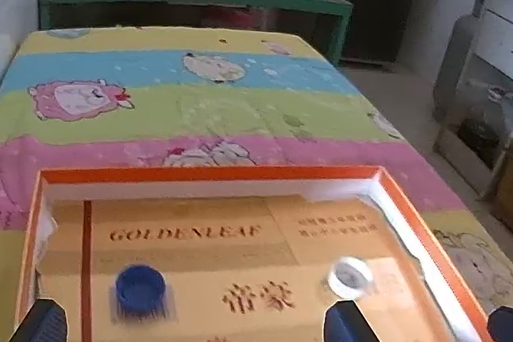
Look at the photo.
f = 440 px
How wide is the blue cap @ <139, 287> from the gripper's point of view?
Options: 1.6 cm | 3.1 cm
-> 3.1 cm
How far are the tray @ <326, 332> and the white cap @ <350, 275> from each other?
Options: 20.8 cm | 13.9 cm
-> 20.8 cm
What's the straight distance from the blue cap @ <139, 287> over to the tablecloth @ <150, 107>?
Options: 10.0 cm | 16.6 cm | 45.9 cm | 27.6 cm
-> 27.6 cm
